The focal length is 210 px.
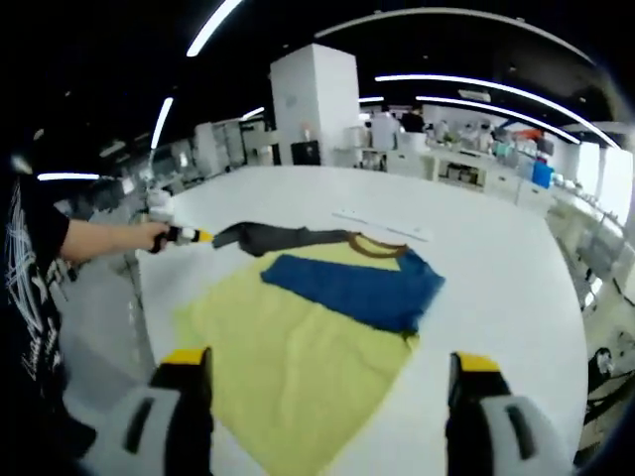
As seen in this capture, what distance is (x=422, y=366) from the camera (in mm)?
214

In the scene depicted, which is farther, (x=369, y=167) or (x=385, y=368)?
(x=369, y=167)

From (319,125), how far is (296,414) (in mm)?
3005

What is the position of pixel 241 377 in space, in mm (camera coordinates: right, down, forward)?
(-110, 159, 219)

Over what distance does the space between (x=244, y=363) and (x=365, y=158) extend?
3482 millimetres

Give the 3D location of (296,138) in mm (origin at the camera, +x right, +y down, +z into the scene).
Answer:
(-467, -1758, 2784)

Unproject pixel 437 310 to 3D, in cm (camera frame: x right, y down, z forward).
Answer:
(17.2, 8.8, 28.5)

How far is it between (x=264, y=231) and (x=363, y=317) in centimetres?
38.3

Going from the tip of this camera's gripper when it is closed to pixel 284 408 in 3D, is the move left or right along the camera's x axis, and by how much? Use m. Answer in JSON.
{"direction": "left", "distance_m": 0.060}

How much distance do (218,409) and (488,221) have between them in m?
0.797

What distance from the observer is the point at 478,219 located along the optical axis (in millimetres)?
537

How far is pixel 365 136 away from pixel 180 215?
2.425 m

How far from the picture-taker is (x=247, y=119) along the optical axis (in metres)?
4.986

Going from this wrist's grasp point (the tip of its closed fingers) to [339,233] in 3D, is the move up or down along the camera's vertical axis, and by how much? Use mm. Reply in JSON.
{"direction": "up", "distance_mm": 106}

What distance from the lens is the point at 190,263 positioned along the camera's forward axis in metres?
0.460

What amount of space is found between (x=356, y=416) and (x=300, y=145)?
2919 mm

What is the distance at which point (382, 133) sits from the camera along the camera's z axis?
2.139m

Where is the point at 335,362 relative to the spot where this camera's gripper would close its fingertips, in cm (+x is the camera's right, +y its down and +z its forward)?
(0.0, 8.0, 10.8)

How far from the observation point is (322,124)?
8.142 feet

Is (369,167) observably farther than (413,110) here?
No

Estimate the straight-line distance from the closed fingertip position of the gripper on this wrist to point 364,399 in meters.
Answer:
0.127

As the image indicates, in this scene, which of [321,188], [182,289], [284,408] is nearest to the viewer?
[284,408]

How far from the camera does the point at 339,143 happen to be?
2.818 metres

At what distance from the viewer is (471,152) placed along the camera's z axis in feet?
11.440

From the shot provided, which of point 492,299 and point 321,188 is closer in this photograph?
point 492,299

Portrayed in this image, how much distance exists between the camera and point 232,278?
391 millimetres

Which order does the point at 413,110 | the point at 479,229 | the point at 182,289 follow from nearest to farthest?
the point at 182,289 → the point at 479,229 → the point at 413,110
